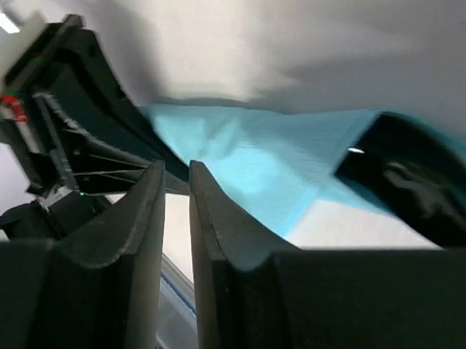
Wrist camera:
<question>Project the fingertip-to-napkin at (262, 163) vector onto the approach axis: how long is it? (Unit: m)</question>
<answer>0.016 m</answer>
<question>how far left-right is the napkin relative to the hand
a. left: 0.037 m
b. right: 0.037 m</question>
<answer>b</answer>
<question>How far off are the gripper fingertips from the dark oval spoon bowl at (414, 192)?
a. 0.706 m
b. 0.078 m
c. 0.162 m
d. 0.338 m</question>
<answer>b</answer>
